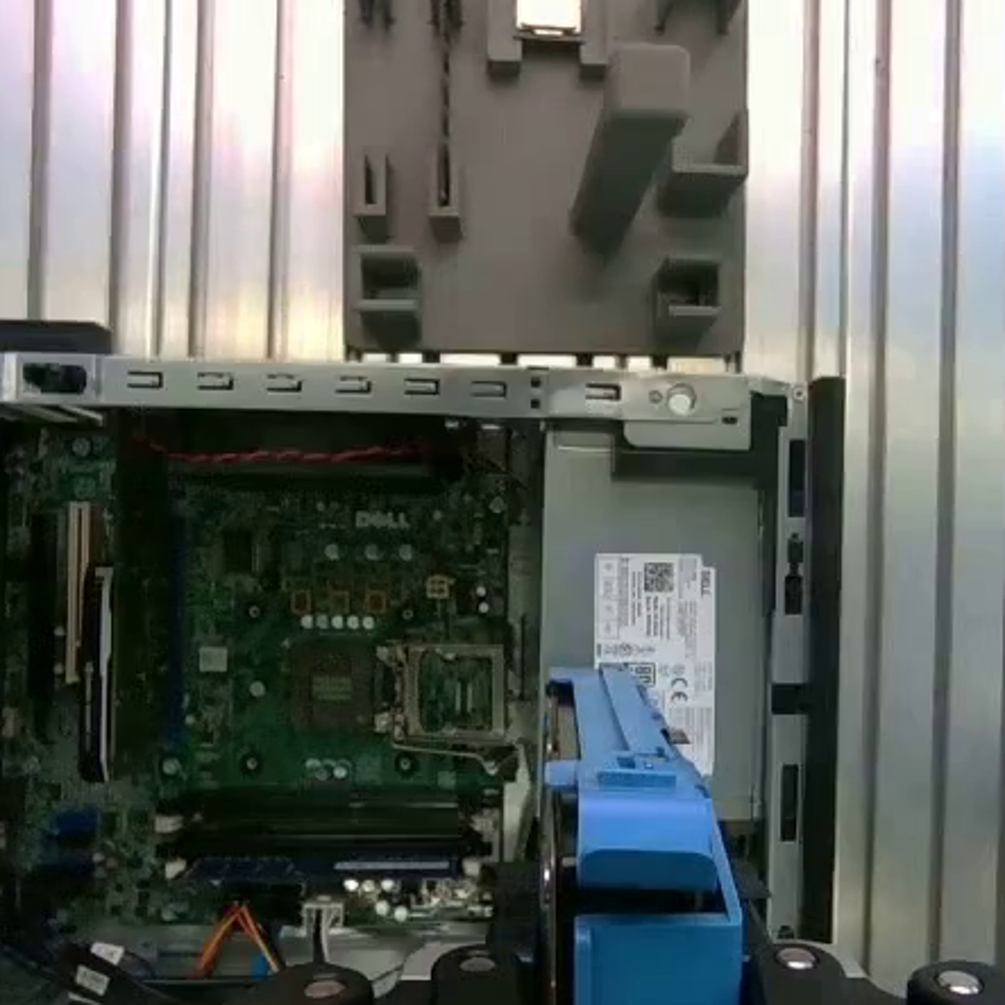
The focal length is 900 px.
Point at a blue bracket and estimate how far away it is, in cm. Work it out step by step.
Pixel: (654, 969)
Edges: (578, 885), (729, 870)
Size in the image = sqrt((729 - 578)^2 + (885 - 870)^2) = 152 px
Real size ≈ 2.1 cm
Depth = focal length * real size / size in the image = 900 * 2.1 / 152 = 12.4 cm
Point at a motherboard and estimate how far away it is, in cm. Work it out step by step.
Pixel: (262, 681)
Edges: (6, 674), (525, 684)
Size in the image = sqrt((525 - 6)^2 + (684 - 674)^2) = 519 px
Real size ≈ 25.3 cm
Depth = focal length * real size / size in the image = 900 * 25.3 / 519 = 43.9 cm
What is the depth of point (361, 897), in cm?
43.9
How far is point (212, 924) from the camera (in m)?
0.435
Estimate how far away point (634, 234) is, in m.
0.467
